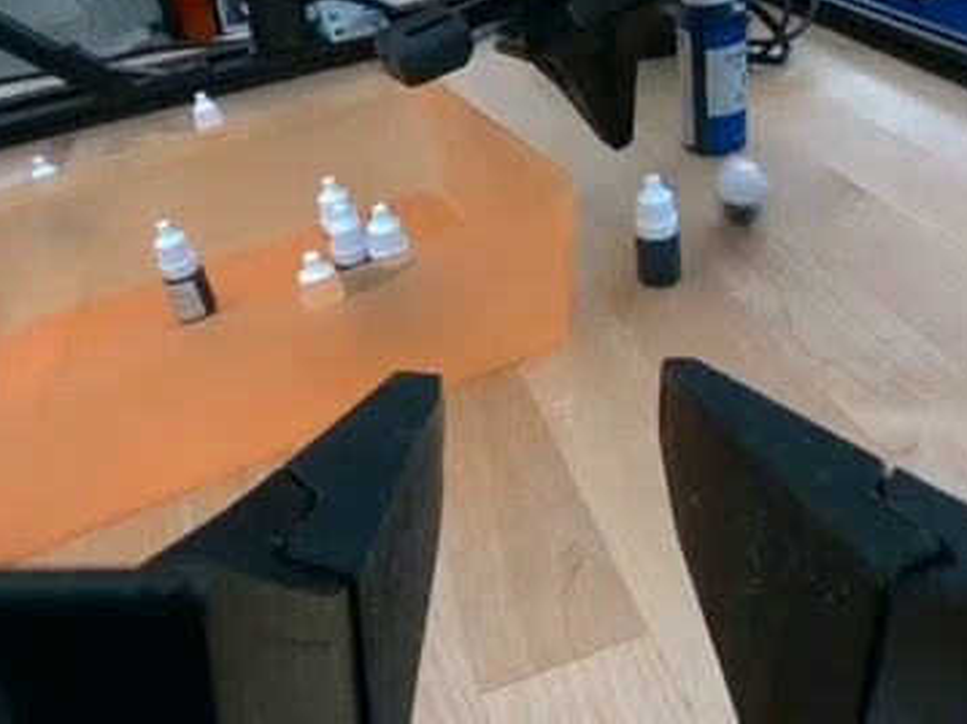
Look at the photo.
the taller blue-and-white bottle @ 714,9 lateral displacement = 107 millimeters to the right
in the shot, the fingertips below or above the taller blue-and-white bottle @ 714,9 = below
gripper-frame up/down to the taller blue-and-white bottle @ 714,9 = 13 millimeters up
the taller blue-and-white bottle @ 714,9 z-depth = 423 millimeters
